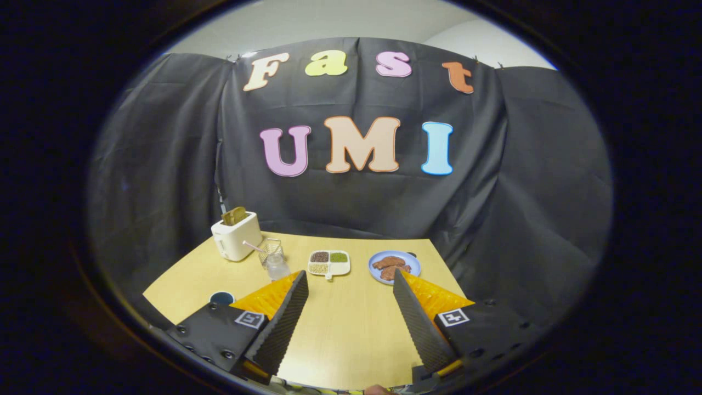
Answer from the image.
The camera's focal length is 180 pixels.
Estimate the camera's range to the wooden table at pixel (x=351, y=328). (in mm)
About 348 mm

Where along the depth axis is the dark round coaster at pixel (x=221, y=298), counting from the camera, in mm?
About 297 mm

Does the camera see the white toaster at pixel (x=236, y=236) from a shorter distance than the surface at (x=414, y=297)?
No

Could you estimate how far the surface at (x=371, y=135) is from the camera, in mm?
About 775 mm

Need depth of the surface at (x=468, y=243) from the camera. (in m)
About 0.863 m

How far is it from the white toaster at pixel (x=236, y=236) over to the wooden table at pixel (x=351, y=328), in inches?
About 21.5 in

